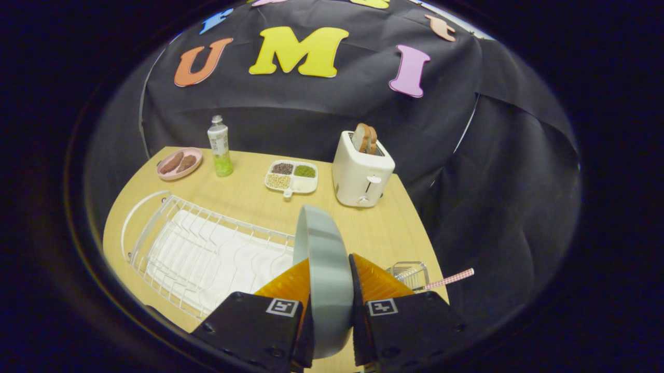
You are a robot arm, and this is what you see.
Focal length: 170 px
When the spot at (212, 108) and the tabletop at (249, 199) are compared by camera distance, the farther is the spot at (212, 108).
Of the spot at (341, 151) and the spot at (238, 284), the one sitting further away is the spot at (341, 151).
Relative to the camera, the spot at (332, 135) sits at a depth of 68.1 cm.
The actual distance between the spot at (422, 78) and the tabletop at (249, 199) is close to 87.0 cm.
For the spot at (422, 78) versus the spot at (267, 304), the deeper object is the spot at (422, 78).
The spot at (288, 208) sits 43.7 cm from the camera.
